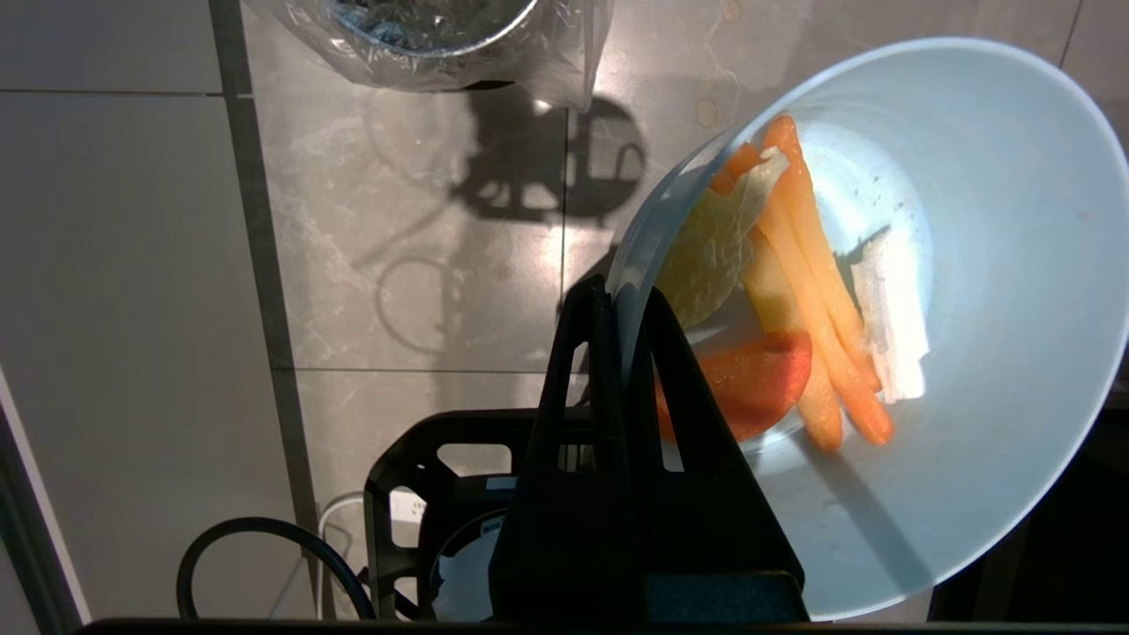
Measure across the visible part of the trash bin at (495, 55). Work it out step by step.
True span ≈ 21.9 cm
Edges: (319, 55), (601, 55)
Span in pixels = 601 − 319 = 282 px
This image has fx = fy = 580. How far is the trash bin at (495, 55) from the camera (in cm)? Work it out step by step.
Distance from the camera = focal length × true span ÷ span in pixels = 580 × 21.9 ÷ 282 = 45.0 cm
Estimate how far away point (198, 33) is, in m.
0.53
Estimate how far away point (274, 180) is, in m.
0.70
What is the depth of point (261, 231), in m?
0.72
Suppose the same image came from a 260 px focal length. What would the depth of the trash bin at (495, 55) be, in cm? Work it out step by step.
Distance from the camera = focal length × true span ÷ span in pixels = 260 × 21.9 ÷ 282 = 20.2 cm
